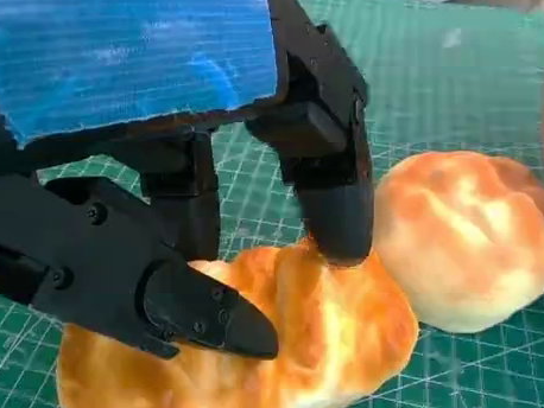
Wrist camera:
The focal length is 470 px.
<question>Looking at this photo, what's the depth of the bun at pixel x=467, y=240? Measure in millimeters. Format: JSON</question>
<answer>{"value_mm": 171}</answer>
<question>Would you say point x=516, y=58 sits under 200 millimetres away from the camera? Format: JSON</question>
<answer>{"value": false}</answer>
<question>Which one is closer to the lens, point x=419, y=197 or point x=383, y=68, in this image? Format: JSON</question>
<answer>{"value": "point x=419, y=197"}</answer>
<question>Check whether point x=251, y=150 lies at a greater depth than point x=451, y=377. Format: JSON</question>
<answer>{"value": true}</answer>
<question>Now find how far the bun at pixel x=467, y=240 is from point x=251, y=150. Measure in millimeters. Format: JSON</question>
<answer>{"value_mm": 137}</answer>
